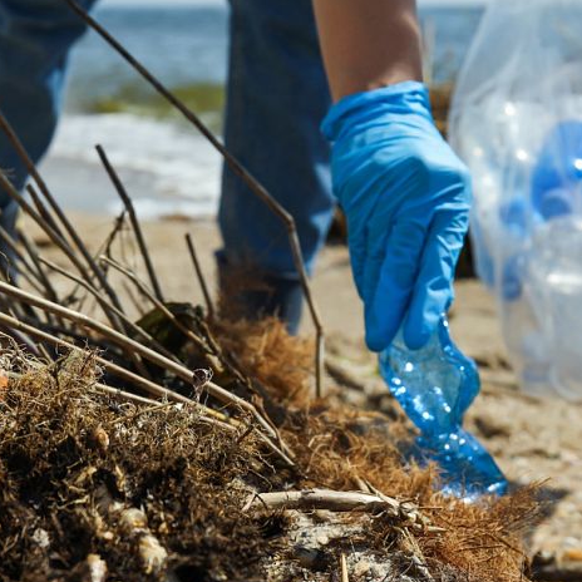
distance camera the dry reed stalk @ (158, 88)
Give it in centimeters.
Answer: 114.4 cm
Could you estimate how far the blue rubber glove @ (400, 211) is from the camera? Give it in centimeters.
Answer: 108.2 cm
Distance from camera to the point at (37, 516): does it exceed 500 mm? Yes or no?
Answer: yes
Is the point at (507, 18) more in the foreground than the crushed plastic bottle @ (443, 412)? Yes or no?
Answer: no
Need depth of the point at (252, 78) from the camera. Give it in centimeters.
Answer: 157.0 cm
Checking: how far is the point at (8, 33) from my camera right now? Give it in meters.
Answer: 1.589 m
